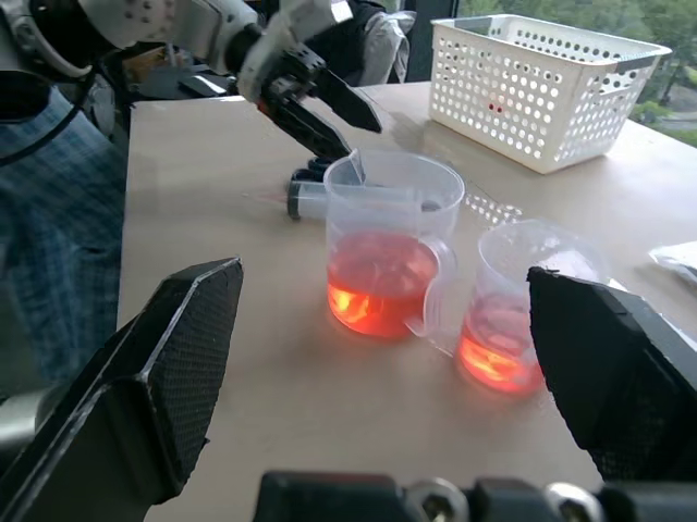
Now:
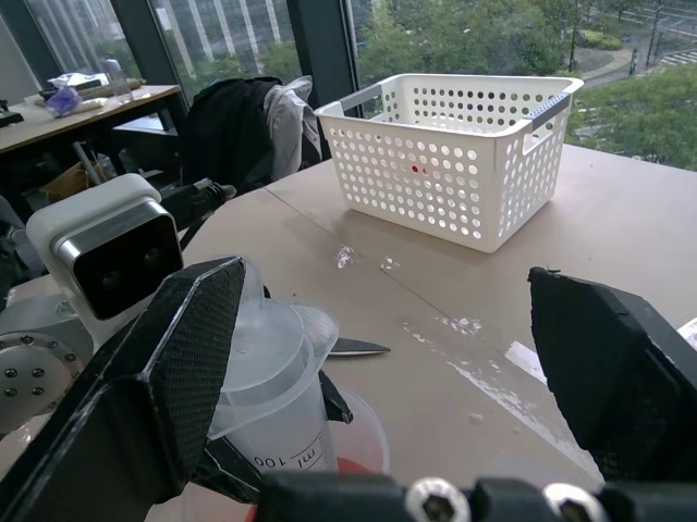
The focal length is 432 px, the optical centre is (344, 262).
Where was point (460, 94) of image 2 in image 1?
[558, 43]
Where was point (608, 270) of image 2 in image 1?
[636, 203]
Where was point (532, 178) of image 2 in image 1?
[598, 122]
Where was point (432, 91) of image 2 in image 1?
[534, 37]
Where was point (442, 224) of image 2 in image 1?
[510, 141]
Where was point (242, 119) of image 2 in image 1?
[343, 33]
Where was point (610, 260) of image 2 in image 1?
[640, 198]
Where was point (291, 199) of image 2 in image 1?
[381, 102]
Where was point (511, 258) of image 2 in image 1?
[559, 178]
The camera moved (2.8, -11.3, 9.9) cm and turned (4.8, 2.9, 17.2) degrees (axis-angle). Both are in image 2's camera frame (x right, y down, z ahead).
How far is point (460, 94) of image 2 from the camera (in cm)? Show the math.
Match in image 1: (558, 43)
Lens distortion: small
With the camera's turn undone = (558, 43) rotated by (-4.8, -2.9, -17.2) degrees = (460, 44)
Disparity in y = 44 - 94 = -50 px
Pixels from centre = 44 - 262 = -218 px
Depth = (focal length * move down - pixels from centre * move ahead) / disparity = (432 * (-11.3) - (-218) * 9.9) / (-50) = (-4881.6 - (-2158.2)) / (-50) = -2723.4 / (-50) = 54.5 cm
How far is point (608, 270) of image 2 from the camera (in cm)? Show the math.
Match in image 1: (636, 203)
Lens distortion: small
With the camera's turn undone = (636, 203) rotated by (-4.8, -2.9, -17.2) degrees = (578, 164)
Disparity in y = 164 - 270 = -106 px
Pixels from centre = 164 - 262 = -98 px
Depth = (focal length * move down - pixels from centre * move ahead) / disparity = (432 * (-11.3) - (-98) * 9.9) / (-106) = (-4881.6 - (-970.2)) / (-106) = -3911.4 / (-106) = 36.9 cm
